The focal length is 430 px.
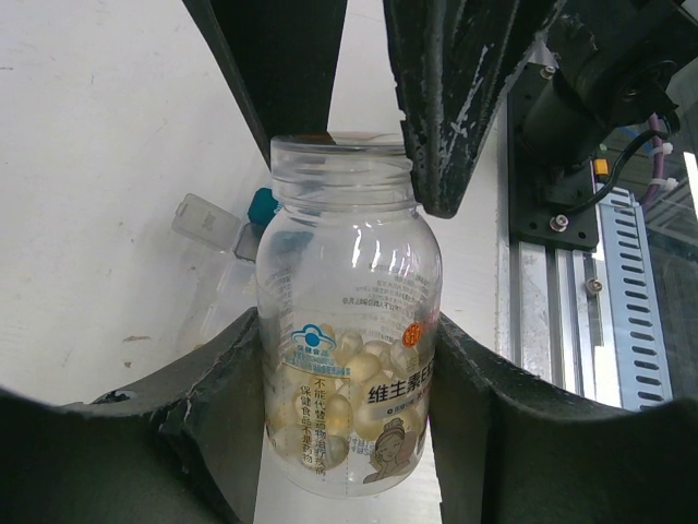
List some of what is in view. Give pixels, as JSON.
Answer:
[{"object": "clear bottle", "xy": [349, 263]}]

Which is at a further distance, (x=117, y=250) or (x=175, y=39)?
(x=175, y=39)

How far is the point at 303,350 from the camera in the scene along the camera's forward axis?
0.337 feet

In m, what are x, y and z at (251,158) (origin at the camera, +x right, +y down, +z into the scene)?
(-0.077, -0.084, 0.336)

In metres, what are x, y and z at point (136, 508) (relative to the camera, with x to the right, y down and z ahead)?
(-0.030, 0.035, 0.061)

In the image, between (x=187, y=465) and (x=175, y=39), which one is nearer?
(x=187, y=465)

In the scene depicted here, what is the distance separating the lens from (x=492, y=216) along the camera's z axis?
0.340 m

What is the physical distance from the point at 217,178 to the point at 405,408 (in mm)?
264

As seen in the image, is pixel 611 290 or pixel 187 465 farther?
pixel 611 290

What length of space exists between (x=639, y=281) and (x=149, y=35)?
0.464 meters

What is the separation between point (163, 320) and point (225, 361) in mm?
202

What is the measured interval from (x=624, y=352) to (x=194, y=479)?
1.061ft

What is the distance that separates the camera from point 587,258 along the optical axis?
0.336 m

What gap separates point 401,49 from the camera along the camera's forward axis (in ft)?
0.241

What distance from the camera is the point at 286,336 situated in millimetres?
105

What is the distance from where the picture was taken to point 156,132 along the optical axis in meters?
0.336

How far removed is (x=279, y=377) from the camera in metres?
0.111

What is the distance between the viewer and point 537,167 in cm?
35.4
